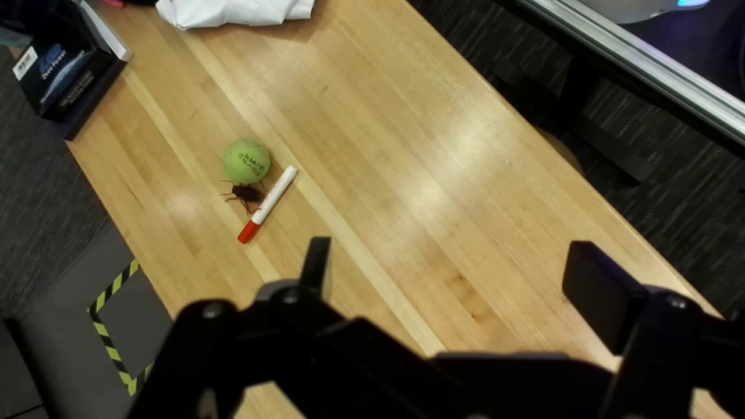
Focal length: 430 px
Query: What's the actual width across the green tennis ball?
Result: roughly 6.1 cm
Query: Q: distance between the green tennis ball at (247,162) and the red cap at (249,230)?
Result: roughly 10.5 cm
